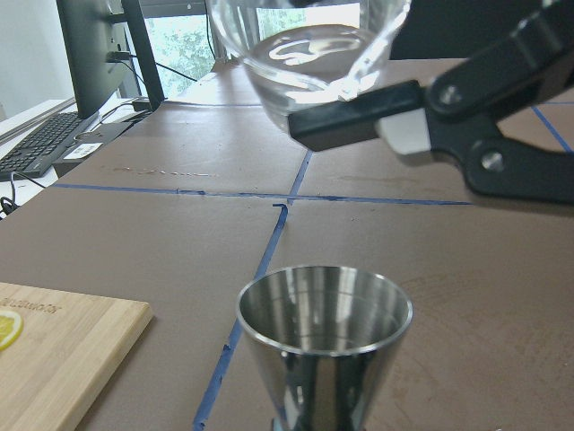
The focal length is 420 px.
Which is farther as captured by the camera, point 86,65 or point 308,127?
point 86,65

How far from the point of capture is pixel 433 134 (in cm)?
11.0

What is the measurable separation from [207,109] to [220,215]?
0.469 meters

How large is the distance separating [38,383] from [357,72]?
0.344 meters

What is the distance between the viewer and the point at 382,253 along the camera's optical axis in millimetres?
460

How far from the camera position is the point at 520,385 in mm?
314

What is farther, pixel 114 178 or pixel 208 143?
pixel 208 143

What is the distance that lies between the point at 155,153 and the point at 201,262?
35.4 cm

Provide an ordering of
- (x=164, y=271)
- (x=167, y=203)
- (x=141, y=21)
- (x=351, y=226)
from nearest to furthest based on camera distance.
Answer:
(x=164, y=271), (x=351, y=226), (x=167, y=203), (x=141, y=21)

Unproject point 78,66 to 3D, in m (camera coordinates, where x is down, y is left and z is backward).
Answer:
(-0.292, 0.404, -0.804)

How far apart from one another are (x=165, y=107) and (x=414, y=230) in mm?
713

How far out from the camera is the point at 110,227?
0.549 m

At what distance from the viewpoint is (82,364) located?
0.340 metres

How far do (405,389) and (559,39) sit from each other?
28.3 cm

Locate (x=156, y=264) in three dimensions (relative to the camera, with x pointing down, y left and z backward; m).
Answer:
(0.053, 0.149, -0.474)

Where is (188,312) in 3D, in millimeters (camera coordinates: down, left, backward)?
(92, 96, -407)

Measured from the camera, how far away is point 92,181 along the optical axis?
0.673 meters

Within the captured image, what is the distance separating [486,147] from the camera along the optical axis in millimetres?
102

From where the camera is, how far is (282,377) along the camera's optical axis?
0.586 ft

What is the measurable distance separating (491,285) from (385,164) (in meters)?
0.282

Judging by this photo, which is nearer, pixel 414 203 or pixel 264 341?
pixel 264 341

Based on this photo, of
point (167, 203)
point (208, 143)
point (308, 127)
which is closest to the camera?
point (308, 127)

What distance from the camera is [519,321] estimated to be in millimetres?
365
